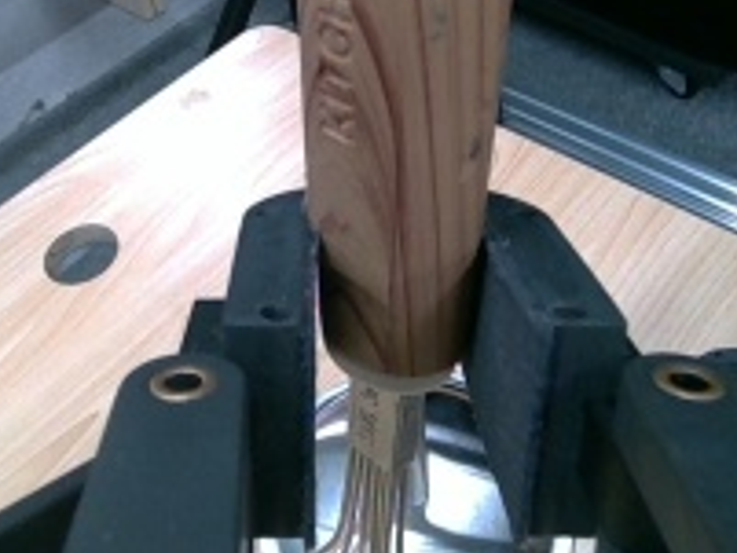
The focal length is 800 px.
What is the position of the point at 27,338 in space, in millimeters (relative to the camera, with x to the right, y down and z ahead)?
(-203, 37, 463)

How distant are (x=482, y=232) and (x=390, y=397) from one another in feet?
0.085

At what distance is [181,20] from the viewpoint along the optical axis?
162.6 cm

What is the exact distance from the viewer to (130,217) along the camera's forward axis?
1.690 feet

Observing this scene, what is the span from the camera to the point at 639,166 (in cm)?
128.5

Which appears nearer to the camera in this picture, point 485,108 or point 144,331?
point 485,108

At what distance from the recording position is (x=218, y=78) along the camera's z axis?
593 mm

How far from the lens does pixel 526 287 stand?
0.085 meters

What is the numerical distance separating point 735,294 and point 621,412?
410mm

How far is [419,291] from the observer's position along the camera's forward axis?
3.68 inches

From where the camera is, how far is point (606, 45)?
4.847ft

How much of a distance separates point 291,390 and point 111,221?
0.468 metres

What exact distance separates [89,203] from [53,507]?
0.491 meters

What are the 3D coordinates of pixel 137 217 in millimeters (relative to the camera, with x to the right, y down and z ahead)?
(-153, -39, 514)

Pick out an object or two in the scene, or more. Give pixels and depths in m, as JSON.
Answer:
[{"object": "wooden handle", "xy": [416, 49], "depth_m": 0.077}]

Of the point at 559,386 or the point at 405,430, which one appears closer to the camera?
the point at 559,386

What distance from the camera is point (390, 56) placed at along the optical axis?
0.254 ft

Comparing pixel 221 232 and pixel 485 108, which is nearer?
pixel 485 108
